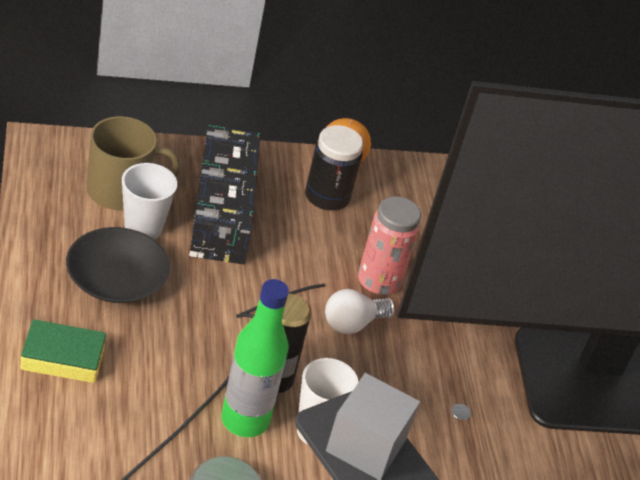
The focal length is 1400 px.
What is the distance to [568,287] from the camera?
1.71 m

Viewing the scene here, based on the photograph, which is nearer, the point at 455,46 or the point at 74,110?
the point at 74,110

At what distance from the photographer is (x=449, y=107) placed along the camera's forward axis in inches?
140.44

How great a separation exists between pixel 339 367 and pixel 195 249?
0.31 meters

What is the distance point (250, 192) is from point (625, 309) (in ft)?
1.71

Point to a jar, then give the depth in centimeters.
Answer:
[389,245], 182.3 centimeters

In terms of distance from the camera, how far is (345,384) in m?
1.67

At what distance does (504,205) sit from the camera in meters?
1.60

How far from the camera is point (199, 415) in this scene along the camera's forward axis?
1693 millimetres

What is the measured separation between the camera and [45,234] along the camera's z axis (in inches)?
73.28

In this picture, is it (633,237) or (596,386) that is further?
(596,386)

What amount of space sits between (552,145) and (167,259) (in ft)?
1.81

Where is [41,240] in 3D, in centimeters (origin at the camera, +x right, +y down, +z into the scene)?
(-36.9, 0.1, 185.2)

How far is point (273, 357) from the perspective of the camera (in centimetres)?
158.8

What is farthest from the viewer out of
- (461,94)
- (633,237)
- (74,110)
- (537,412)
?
(461,94)

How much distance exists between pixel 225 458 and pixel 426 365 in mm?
334

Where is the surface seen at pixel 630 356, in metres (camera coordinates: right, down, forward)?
(0.406, 0.152, 1.826)

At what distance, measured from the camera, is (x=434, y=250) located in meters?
1.65
